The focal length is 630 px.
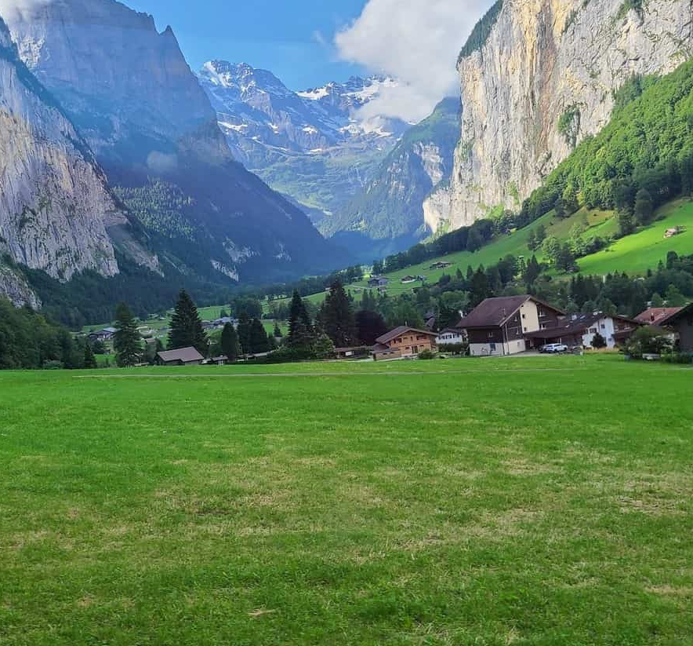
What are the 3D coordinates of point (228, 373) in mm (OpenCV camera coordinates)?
(-10364, 4499, 54663)

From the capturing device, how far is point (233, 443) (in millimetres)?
18717

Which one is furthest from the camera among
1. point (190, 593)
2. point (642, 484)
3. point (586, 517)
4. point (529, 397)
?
point (529, 397)

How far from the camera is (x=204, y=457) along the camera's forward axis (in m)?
16.6

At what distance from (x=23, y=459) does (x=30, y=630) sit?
9.44m

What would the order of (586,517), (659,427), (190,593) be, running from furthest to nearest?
(659,427)
(586,517)
(190,593)

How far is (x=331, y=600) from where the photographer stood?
814 centimetres

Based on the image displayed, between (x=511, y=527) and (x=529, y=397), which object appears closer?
(x=511, y=527)

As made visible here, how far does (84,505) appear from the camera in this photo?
12124 mm

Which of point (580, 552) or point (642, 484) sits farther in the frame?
point (642, 484)

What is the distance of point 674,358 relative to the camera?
6295cm

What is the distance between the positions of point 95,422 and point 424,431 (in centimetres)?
1148

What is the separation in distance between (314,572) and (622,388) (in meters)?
30.6

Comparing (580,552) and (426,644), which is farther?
(580,552)

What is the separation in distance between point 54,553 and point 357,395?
2386 cm

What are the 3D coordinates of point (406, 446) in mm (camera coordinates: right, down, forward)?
(1787, 3708, 18587)

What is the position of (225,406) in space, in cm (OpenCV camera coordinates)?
(-533, 370, 2734)

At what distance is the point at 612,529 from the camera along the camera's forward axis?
11.1 m

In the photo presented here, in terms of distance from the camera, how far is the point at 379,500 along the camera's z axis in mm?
12852

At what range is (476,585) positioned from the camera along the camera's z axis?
8659 millimetres

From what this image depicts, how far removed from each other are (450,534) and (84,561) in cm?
596

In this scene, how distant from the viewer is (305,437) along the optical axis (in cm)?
1991

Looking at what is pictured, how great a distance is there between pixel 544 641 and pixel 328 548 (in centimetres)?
390
